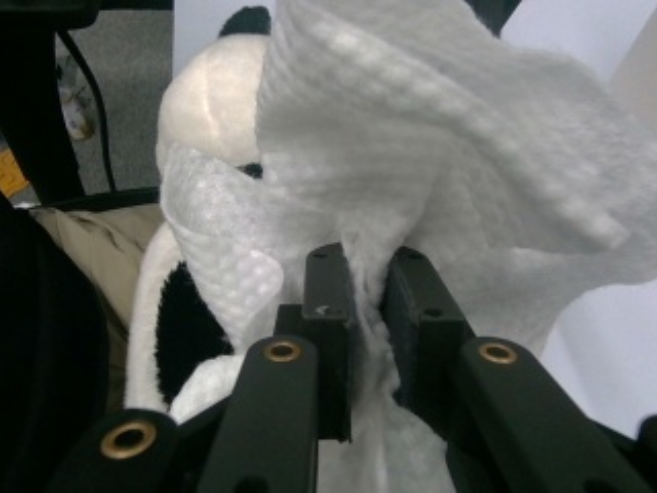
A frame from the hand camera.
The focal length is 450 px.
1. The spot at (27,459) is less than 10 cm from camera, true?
nope
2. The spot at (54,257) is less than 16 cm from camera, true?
nope
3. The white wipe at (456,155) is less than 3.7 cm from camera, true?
nope
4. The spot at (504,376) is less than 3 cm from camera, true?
nope
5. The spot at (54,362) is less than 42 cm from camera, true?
yep
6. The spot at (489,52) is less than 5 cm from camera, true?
nope
